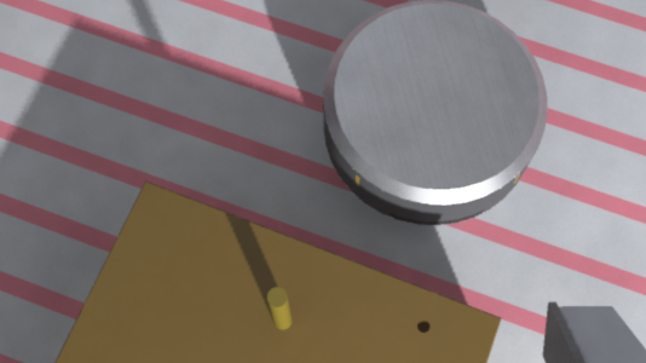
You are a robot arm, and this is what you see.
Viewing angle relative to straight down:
19°
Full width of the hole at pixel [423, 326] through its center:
0.4 centimeters
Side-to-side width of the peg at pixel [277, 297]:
0.6 centimeters
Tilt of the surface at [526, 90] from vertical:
90°
